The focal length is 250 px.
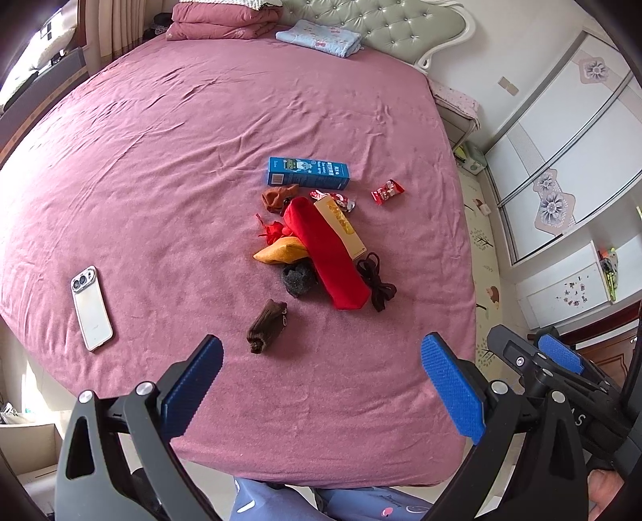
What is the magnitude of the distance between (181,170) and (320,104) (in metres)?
0.51

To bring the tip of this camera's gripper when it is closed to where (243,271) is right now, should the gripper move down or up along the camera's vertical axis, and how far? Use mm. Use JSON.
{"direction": "up", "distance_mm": 29}

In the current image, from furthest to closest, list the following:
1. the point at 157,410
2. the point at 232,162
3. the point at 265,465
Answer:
the point at 232,162 > the point at 265,465 > the point at 157,410

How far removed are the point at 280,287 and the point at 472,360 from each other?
458mm

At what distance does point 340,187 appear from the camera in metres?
0.54

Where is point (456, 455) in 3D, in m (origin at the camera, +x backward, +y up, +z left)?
(-0.352, -0.401, -0.288)

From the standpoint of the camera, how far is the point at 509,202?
143.6 cm

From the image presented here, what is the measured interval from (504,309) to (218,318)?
5.546 feet

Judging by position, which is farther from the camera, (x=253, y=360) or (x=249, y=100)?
(x=249, y=100)

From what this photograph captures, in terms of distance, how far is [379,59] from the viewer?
1138 millimetres

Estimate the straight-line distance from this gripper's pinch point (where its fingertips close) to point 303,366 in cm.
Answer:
27.5

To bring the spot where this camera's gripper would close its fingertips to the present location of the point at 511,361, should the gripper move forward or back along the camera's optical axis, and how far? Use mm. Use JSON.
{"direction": "back", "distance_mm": 23}

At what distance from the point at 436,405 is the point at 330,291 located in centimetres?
31.8

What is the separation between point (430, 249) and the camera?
1.818ft

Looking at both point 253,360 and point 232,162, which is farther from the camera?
point 232,162

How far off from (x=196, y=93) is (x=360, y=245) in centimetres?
74.1

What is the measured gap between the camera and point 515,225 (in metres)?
1.36

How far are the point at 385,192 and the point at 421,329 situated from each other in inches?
12.57

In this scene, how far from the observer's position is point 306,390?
35.9cm

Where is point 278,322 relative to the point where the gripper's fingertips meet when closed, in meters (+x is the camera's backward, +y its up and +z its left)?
(-0.250, -0.051, 0.069)

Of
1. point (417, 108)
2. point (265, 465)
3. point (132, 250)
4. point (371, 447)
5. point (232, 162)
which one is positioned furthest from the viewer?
point (417, 108)

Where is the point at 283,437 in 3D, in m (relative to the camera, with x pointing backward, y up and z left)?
(-0.313, -0.262, 0.060)

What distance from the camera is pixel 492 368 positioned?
42.79 inches

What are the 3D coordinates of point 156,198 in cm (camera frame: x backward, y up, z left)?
(-41.6, 14.5, 34.5)

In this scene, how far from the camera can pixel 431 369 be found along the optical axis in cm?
10.3

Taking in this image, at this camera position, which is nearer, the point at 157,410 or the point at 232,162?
the point at 157,410

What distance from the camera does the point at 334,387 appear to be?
37.0cm
